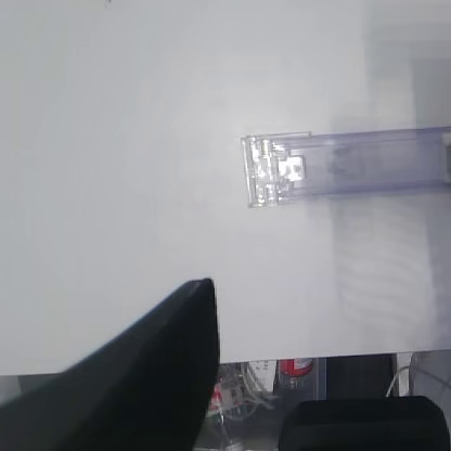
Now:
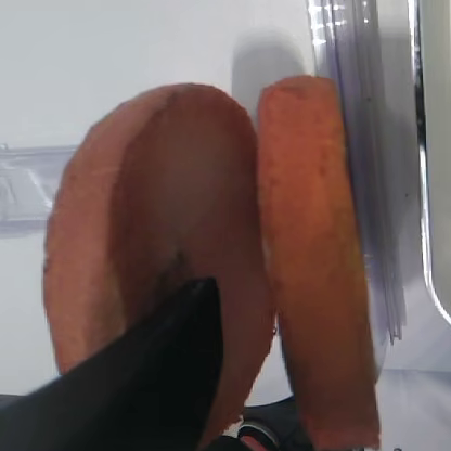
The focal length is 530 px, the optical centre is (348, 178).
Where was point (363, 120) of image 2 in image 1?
out of view
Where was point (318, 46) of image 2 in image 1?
out of view
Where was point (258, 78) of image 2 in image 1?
out of view
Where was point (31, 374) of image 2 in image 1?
[270, 338]
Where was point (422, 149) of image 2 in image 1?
out of view
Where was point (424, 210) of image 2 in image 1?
out of view
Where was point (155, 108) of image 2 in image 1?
out of view
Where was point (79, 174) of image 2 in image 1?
out of view
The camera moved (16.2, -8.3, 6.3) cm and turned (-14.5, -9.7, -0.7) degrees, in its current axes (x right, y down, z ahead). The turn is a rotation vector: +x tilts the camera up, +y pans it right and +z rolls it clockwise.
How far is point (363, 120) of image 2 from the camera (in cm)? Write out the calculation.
Match in image 1: out of view, so can't triangulate
Depth by eye ≈ 17.9 cm
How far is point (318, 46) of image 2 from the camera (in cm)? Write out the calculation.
Match in image 1: out of view, so can't triangulate
Depth by eye ≈ 17.3 cm
